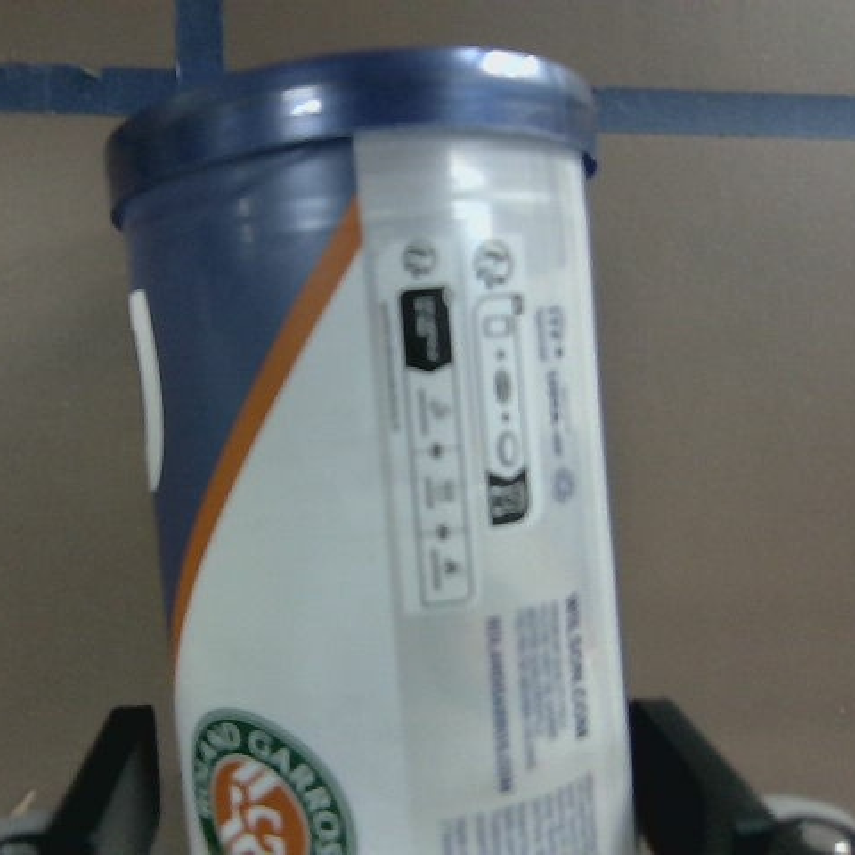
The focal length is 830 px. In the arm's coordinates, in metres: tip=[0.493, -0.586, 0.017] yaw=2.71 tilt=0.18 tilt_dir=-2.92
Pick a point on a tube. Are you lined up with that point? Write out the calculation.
Tube: pixel (376, 447)
Going straight down, the gripper lands at: (370, 697)
Error right in the image ≈ -0.013 m
Error up in the image ≈ 0.056 m
Image right, in the arm's axes = (cos(yaw), sin(yaw)) = (cos(2.71), sin(2.71)) = (-0.908, 0.418)
Image up, in the arm's axes = (-sin(yaw), cos(yaw)) = (-0.418, -0.908)
Move = error right * image right + error up * image up = -0.013 * (-0.908, 0.418) + 0.056 * (-0.418, -0.908) = (-0.012, -0.056) m
Goal = tip + move = (0.493, -0.586) + (-0.012, -0.056) = (0.481, -0.642) m
Distance to move = sqrt((-0.012)^2 + (-0.056)^2) = 0.057 m
Lined up (within 0.02 m)? 0.057 >= 0.02, so no
